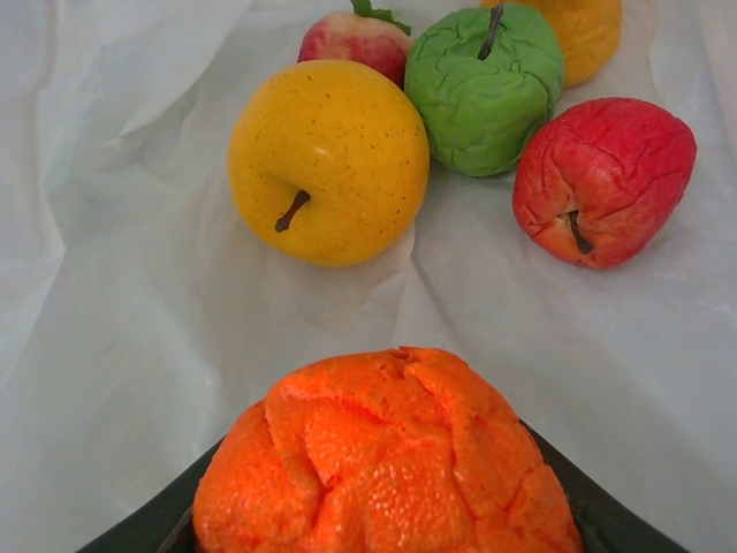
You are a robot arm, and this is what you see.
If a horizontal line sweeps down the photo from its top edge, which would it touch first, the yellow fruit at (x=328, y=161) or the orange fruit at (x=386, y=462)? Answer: The yellow fruit.
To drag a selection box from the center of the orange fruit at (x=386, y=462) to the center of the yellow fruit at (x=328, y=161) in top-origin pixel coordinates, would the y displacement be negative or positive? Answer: Negative.
